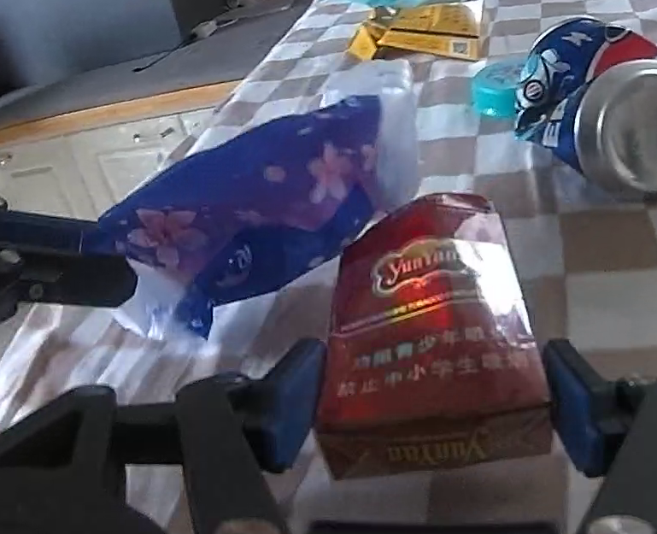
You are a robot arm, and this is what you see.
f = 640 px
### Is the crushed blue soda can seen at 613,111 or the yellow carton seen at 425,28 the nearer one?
The crushed blue soda can

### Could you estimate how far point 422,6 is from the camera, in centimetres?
42.2 centimetres

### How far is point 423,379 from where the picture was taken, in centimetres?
12.4 centimetres

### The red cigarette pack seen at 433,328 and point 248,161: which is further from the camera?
Point 248,161

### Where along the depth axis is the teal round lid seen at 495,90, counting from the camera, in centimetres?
32.6 centimetres

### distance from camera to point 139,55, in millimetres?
1463 millimetres

